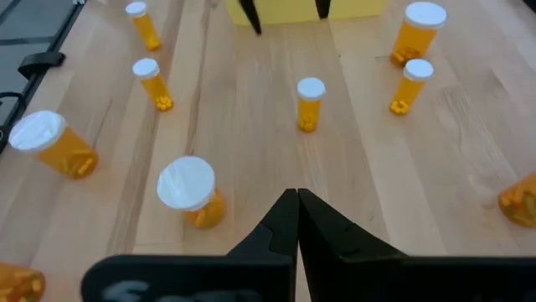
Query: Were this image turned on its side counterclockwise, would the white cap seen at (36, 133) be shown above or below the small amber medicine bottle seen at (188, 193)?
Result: below
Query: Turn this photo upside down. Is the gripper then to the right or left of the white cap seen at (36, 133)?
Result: left
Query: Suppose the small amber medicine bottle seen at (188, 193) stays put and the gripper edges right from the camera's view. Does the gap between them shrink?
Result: no
